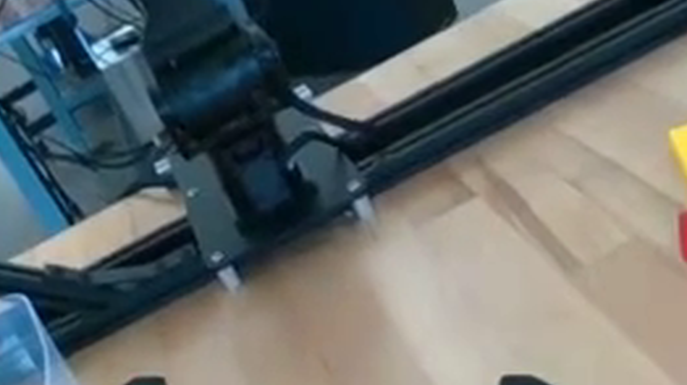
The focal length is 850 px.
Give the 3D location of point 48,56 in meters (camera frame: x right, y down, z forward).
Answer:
(-0.909, -0.416, 2.579)

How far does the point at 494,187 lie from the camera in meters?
0.577

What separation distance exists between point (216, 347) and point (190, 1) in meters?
0.219

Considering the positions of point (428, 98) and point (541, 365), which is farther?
point (428, 98)

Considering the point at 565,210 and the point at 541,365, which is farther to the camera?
the point at 565,210

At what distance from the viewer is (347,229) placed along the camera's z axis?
600 mm

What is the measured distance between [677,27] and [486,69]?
0.136 metres

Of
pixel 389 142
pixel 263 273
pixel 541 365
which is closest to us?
pixel 541 365

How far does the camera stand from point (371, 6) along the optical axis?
8.407 ft

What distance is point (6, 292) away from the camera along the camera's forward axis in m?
0.559

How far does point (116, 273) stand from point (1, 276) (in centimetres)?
8.3

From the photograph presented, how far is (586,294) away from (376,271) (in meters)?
0.137

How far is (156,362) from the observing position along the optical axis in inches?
21.73

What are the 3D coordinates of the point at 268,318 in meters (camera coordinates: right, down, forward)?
(-0.050, 0.083, 0.548)

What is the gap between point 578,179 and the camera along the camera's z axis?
1.815 ft

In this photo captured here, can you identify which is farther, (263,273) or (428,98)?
(428,98)

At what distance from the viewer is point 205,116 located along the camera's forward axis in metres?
0.551

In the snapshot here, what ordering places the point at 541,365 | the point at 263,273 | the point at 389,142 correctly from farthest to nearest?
the point at 389,142 → the point at 263,273 → the point at 541,365

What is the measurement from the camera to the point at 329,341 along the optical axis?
0.509 meters

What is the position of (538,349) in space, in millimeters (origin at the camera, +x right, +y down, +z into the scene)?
(101, 83, 448)

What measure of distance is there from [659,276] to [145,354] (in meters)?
0.325

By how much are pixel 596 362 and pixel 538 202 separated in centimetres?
14.3

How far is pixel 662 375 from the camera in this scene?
40.8cm
